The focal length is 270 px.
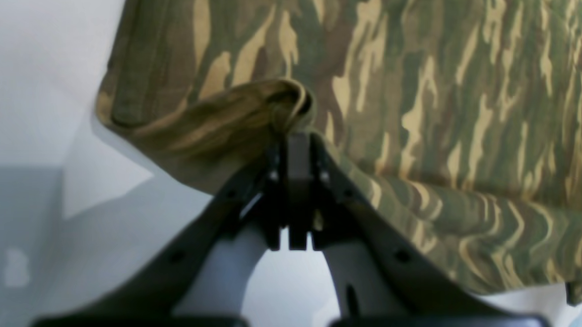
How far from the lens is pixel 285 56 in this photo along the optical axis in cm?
18.1

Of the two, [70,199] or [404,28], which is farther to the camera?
[404,28]

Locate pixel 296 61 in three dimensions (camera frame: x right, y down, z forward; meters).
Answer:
(0.003, -0.068, 0.183)

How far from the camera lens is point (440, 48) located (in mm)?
234

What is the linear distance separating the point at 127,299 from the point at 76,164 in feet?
0.403

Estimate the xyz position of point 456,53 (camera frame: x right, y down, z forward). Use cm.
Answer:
(14.7, -9.8, 24.2)

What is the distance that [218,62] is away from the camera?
0.169 metres

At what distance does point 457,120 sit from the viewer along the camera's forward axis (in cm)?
24.6

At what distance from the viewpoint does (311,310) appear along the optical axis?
0.600 feet

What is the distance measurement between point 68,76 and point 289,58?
12.3 centimetres

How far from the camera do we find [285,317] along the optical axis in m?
0.177

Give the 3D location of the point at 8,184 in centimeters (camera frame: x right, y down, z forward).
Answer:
(-13.9, 1.0, 13.4)

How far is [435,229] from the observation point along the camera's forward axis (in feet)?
0.745

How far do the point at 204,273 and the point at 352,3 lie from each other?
20.4cm

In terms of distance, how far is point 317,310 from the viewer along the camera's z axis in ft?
0.606

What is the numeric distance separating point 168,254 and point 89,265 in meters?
0.119

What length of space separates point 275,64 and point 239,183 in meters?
0.115

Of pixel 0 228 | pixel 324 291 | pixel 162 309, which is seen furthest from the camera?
pixel 324 291

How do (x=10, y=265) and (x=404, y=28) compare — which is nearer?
(x=10, y=265)

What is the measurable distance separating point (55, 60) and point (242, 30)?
0.328 feet

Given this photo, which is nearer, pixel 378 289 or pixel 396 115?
pixel 378 289

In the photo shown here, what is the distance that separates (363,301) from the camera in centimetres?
6.9

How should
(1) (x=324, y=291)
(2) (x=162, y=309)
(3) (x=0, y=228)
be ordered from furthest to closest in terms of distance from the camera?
1. (1) (x=324, y=291)
2. (3) (x=0, y=228)
3. (2) (x=162, y=309)
